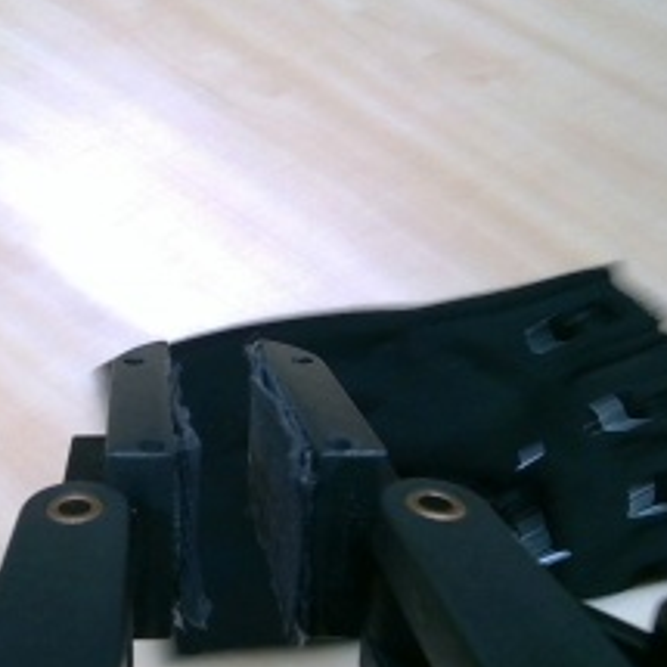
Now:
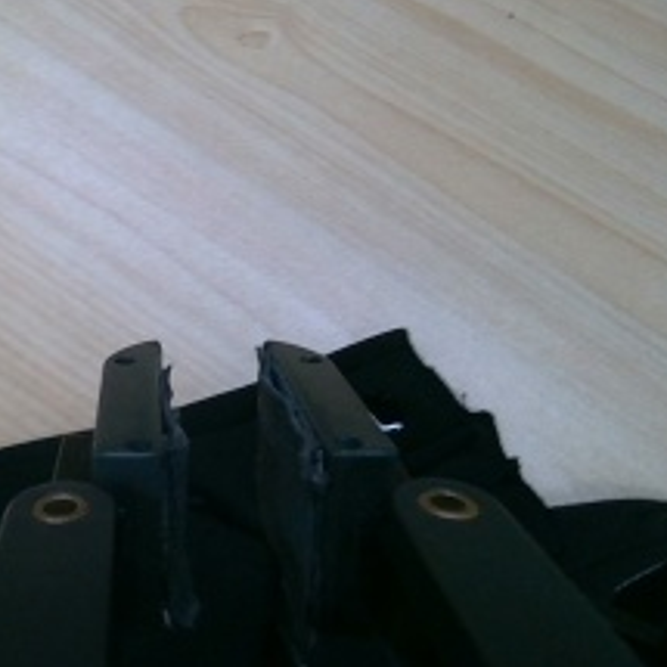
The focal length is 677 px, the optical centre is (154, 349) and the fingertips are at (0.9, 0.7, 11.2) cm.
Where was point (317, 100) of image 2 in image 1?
[530, 123]
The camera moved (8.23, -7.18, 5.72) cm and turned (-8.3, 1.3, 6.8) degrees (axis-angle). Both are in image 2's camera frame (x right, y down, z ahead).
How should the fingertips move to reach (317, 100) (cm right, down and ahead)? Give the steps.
In image 1: (530, 123)
Lens distortion: small
Corrected for the turn = (530, 123) rotated by (8.3, -1.3, -6.8) degrees = (498, -34)
Shift in x = 498 - 317 = 181 px
Pixels from centre = 498 - 154 = 344 px
Depth = (focal length * move right - pixels from centre * move ahead) / shift = (677 * 8.23 - 344 * 5.72) / 181 = (5571.71 - 1967.68) / 181 = 3604.03 / 181 = 19.9 cm
Right of the camera = (x - centre x) * depth / focal length = (317 - 154) * 19.9 / 677 = 4.8 cm
Down from the camera = (y - centre y) * depth / focal length = (100 - 349) * 19.9 / 677 = -7.3 cm
Offset = (right, down, depth) - fingertips = (4.8, -7.3, 19.9) - (0.9, 0.7, 11.2) = (3.9, -8.0, 8.7) cm
Is that point where the fingertips would close? no
